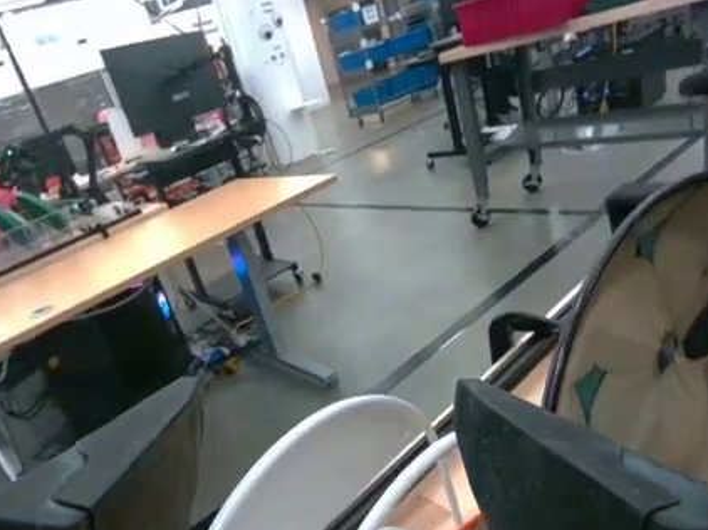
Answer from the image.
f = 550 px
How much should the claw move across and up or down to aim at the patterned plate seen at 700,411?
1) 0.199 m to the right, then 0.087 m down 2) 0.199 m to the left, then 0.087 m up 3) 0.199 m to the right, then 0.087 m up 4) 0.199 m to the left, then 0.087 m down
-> 1)
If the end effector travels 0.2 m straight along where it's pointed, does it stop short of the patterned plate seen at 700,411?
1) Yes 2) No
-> 2)
